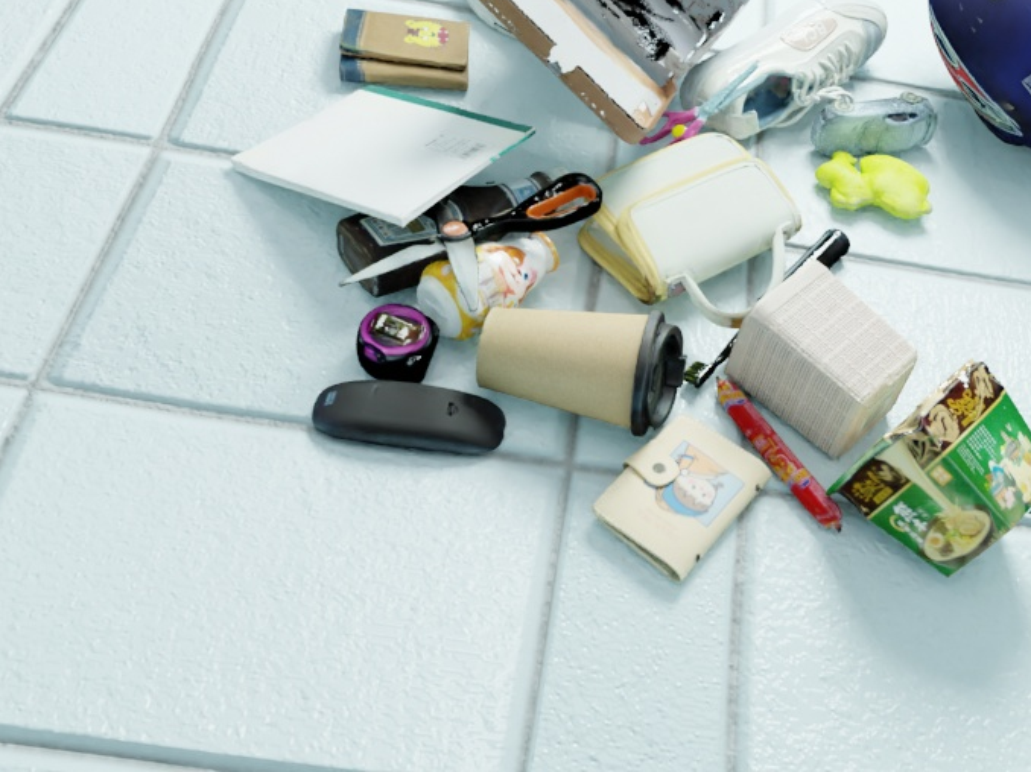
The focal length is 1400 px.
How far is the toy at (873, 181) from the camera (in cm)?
124.8
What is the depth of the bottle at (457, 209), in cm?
111.9
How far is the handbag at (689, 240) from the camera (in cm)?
113.5
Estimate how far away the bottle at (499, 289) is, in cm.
106.7
